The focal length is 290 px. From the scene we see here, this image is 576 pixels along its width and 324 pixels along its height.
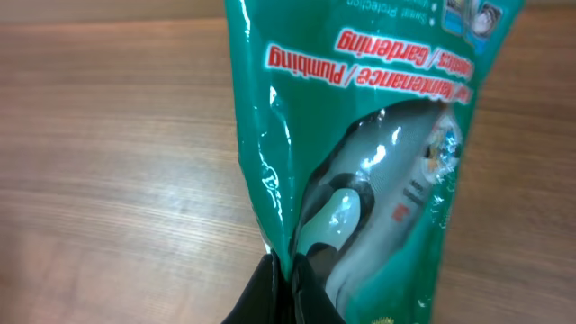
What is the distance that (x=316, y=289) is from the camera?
68mm

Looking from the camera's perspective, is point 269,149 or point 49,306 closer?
point 269,149

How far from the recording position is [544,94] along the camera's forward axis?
9.07 inches

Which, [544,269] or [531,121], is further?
[531,121]

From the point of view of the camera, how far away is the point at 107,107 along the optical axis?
1.105ft

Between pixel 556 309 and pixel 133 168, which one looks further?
pixel 133 168

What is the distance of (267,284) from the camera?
0.233 feet

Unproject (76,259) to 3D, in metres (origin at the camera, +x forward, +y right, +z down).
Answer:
(0.278, -0.201, 0.095)

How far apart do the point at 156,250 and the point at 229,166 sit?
10.0cm

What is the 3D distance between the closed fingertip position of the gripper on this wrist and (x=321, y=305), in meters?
0.035

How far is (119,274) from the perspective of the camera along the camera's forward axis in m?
0.263

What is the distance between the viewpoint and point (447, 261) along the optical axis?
0.682 ft

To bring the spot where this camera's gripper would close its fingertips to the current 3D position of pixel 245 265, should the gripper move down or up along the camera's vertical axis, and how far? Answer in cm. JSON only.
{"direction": "down", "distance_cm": 5.1}

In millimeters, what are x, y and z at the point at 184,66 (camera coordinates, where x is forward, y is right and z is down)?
(330, -115, -108)

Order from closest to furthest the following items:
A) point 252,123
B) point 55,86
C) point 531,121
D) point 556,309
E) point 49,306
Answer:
point 252,123 → point 556,309 → point 531,121 → point 49,306 → point 55,86

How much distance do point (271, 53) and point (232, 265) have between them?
0.216 m

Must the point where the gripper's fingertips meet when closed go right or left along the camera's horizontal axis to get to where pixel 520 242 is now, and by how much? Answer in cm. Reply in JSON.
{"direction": "right", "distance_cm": 16.4}

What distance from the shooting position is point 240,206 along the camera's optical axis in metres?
0.258

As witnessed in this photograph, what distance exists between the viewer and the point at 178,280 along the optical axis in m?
0.248

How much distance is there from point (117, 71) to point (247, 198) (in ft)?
0.796

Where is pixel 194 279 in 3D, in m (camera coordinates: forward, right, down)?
(0.246, -0.076, 0.100)

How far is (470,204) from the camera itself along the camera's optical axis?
0.710 feet

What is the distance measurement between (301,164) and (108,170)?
0.308m

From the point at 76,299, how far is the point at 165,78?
0.775ft

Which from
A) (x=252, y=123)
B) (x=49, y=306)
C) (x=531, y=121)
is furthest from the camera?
(x=49, y=306)

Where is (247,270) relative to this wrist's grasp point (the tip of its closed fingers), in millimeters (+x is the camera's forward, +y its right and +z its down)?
(143, -30, 54)

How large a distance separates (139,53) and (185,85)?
9.1 cm
